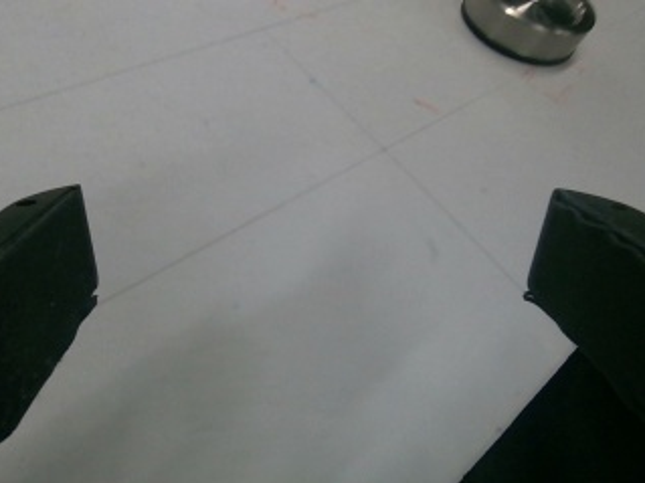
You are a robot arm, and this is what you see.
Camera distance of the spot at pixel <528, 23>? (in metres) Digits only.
0.250
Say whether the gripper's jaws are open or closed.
Open
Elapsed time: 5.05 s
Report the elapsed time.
5.05 s
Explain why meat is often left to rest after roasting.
Resting helps the meat keep more of its juices when it is sliced.
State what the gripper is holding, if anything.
Nothing
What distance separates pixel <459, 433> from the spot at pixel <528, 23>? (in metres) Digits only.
0.222
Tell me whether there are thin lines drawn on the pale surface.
Yes, thin lines cross the pale surface.
